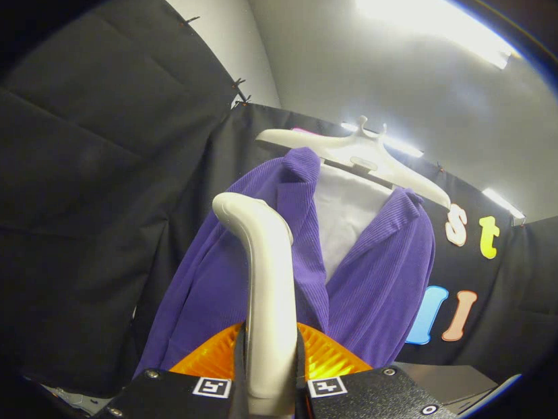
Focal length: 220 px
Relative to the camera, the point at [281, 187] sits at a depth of 28 cm.
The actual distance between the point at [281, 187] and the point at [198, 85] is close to 96 cm.
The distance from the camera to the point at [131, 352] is 58 cm.
